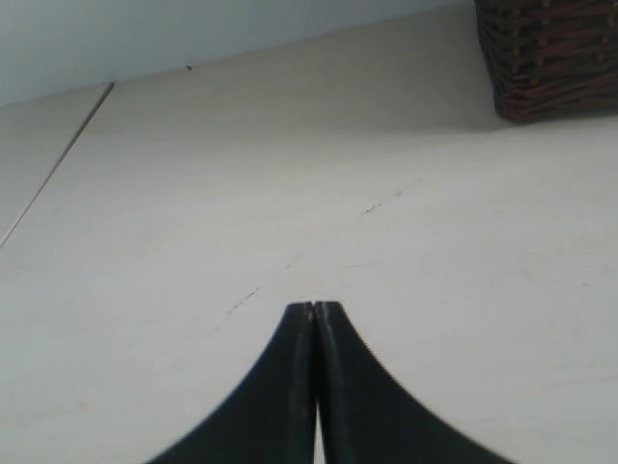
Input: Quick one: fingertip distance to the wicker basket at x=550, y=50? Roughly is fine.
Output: Roughly 325 millimetres
